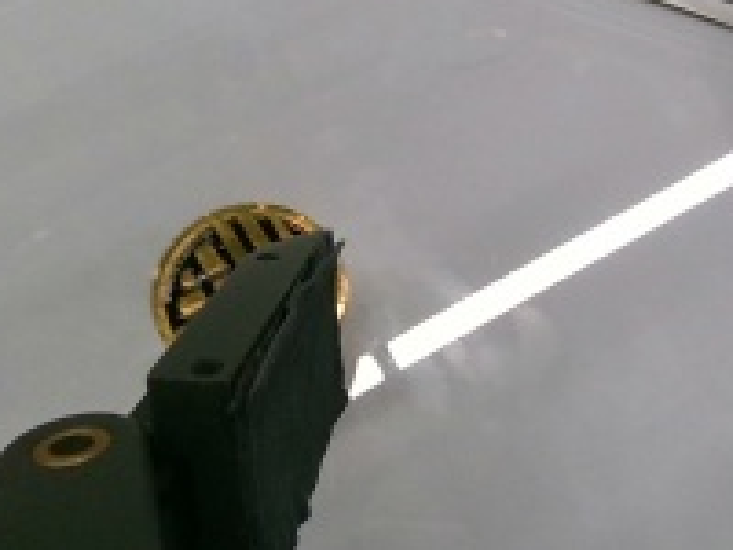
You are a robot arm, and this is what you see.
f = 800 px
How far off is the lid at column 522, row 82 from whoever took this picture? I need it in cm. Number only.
20.2

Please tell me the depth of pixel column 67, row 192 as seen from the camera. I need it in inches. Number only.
7.8

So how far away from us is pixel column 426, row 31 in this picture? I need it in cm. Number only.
21.0

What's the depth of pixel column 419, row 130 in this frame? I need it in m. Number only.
0.198

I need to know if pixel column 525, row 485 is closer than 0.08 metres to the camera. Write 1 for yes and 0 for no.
0

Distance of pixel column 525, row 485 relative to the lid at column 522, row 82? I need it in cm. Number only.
10.1

